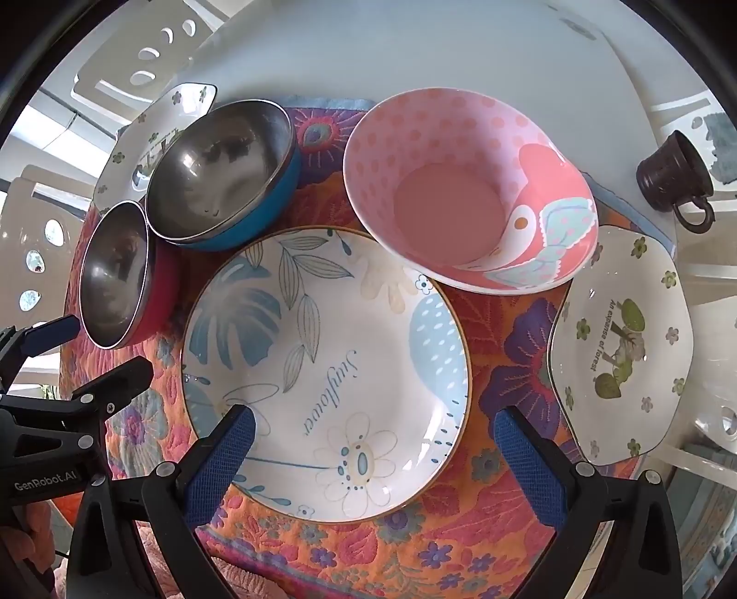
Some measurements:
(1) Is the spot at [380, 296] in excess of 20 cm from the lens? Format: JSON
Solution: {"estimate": true}
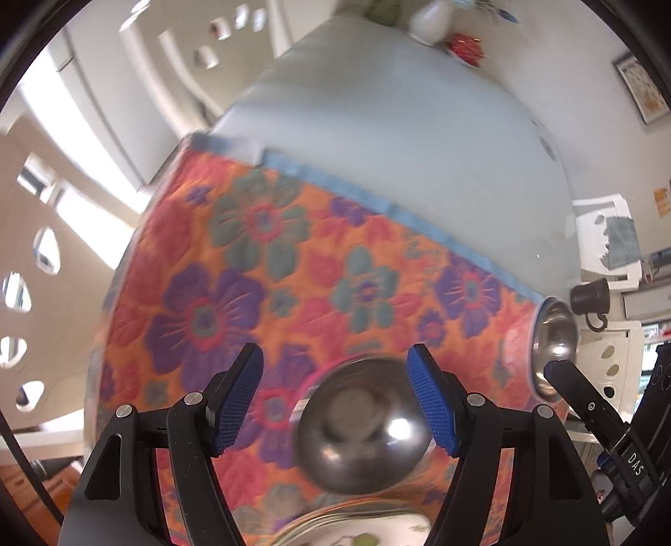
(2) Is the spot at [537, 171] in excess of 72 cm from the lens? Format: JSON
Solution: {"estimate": false}
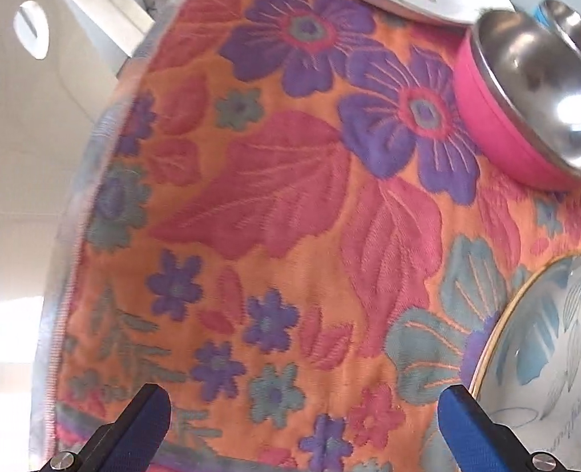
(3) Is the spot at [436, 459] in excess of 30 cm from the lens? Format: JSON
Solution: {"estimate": false}
